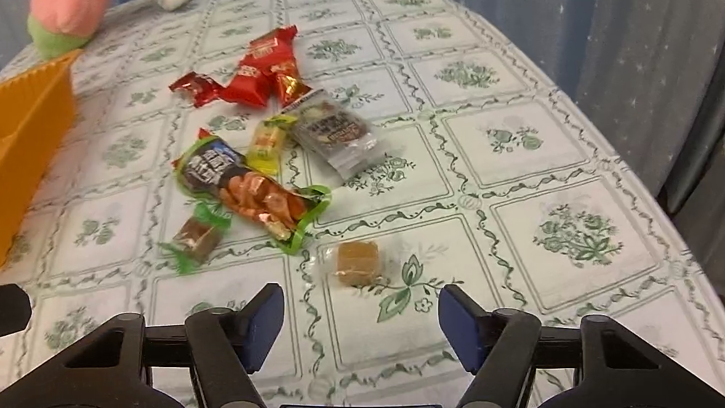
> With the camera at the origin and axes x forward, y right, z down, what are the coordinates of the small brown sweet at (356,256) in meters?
[0.205, -0.002, 0.031]
